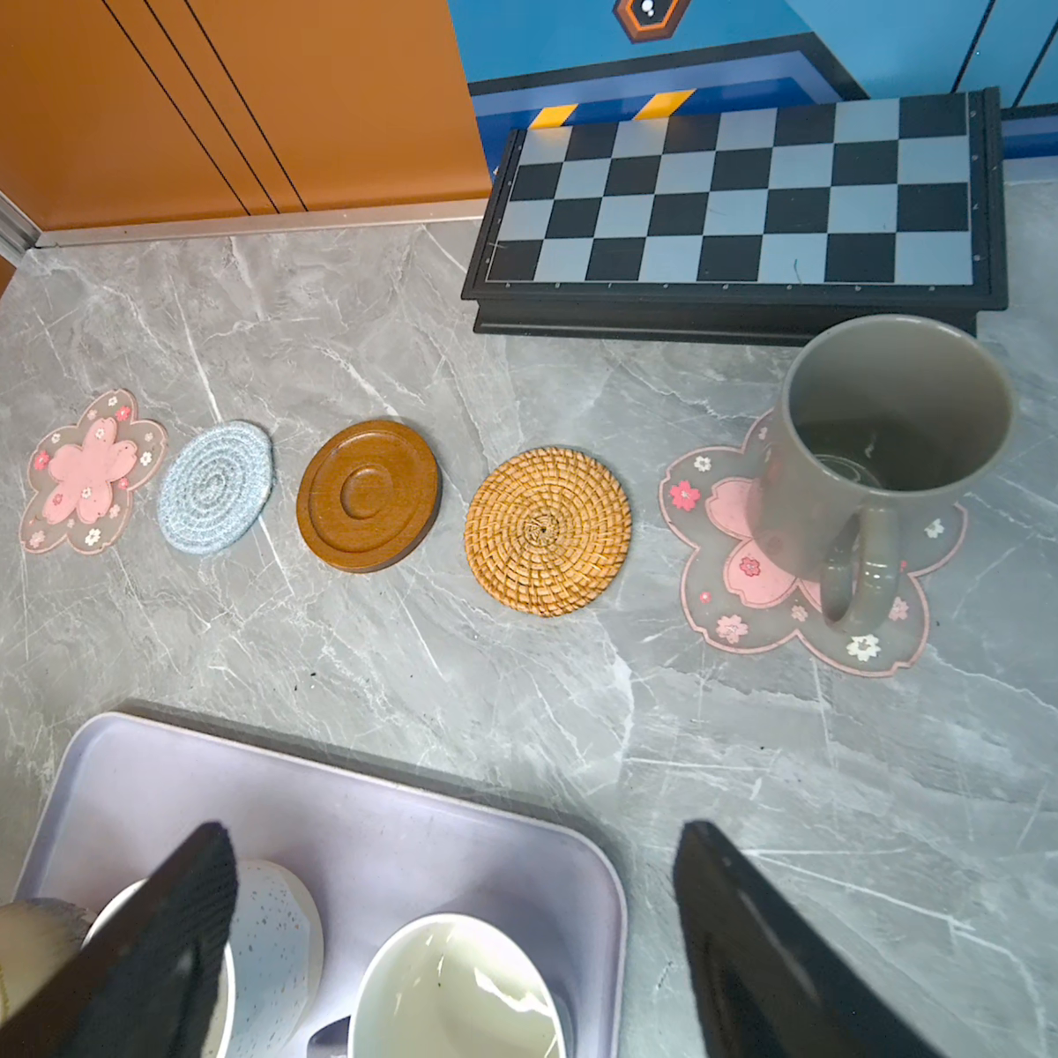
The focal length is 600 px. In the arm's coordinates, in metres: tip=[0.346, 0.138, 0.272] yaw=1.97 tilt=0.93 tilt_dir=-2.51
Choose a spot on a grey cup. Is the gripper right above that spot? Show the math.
Grey cup: at (890, 430)
Where the gripper would land: (590, 815)
Offset right in the picture ~ 0.170 m
Offset up in the picture ~ 0.163 m
Picture right, in the arm's axes = (cos(yaw), sin(yaw)) = (cos(1.97), sin(1.97)) = (-0.389, 0.921)
Picture up, in the arm's axes = (-sin(yaw), cos(yaw)) = (-0.921, -0.389)
Move = offset right * picture right + offset up * picture up = 0.170 * (-0.389, 0.921) + 0.163 * (-0.921, -0.389) = (-0.216, 0.093) m
Target = tip + move = (0.346, 0.138) + (-0.216, 0.093) = (0.130, 0.231) m
Length of the move = sqrt((-0.216)**2 + 0.093**2) = 0.235 m
Lined up (within 0.02 m)? 0.235 >= 0.02, so no
